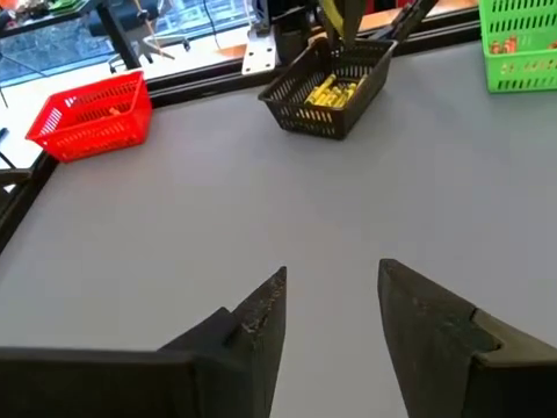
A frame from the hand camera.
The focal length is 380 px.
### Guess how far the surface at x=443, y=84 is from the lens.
approximately 0.462 meters

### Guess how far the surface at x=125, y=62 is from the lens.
approximately 2.094 meters

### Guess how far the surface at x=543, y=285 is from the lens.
approximately 0.263 meters

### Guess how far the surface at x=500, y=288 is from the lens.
approximately 0.269 meters

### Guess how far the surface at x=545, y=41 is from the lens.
approximately 0.470 meters

